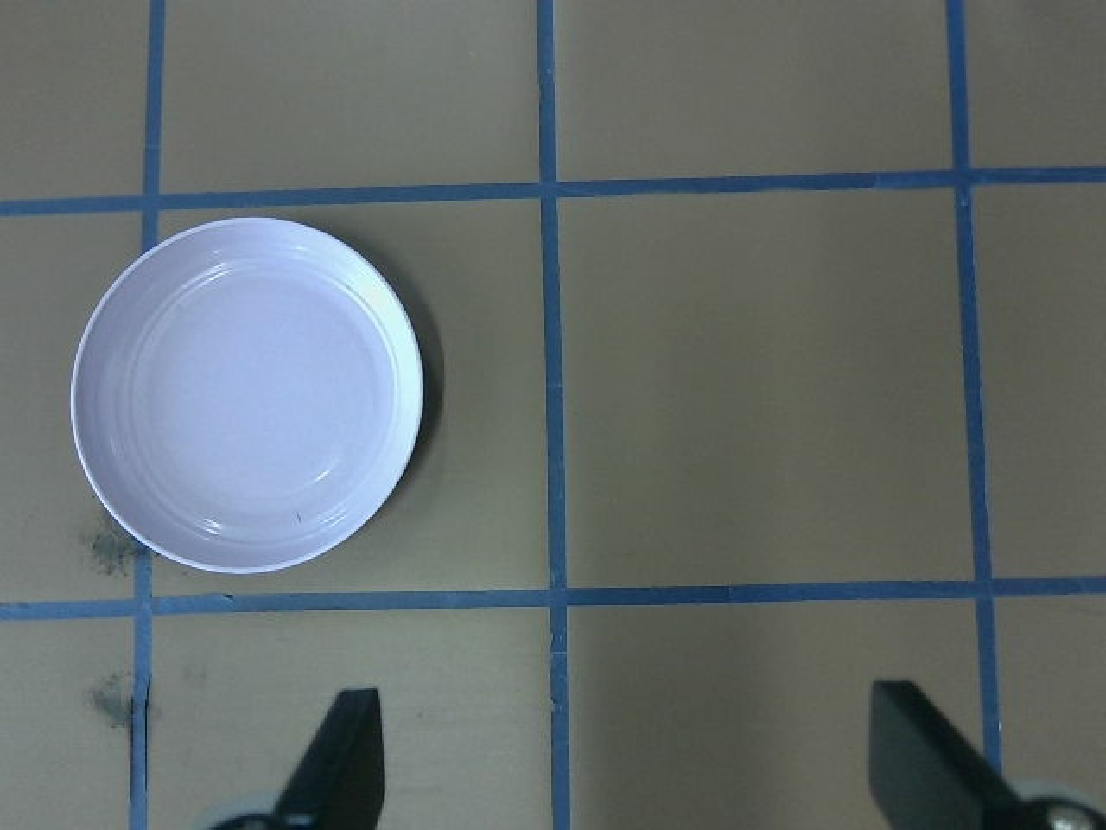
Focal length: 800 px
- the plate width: 19.8 centimetres.
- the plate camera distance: 46.4 centimetres.
